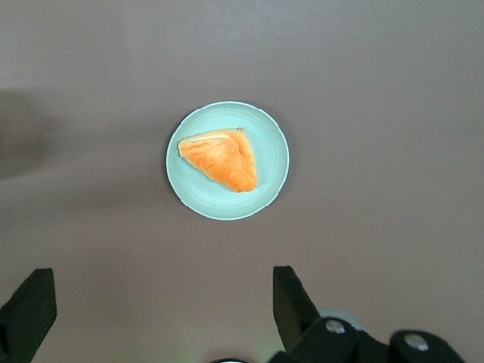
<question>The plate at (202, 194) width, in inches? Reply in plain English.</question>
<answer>In reality, the plate at (202, 194) is 7.9 inches wide.</answer>
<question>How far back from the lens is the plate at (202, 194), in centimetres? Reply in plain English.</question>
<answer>The depth of the plate at (202, 194) is 62.0 centimetres.</answer>
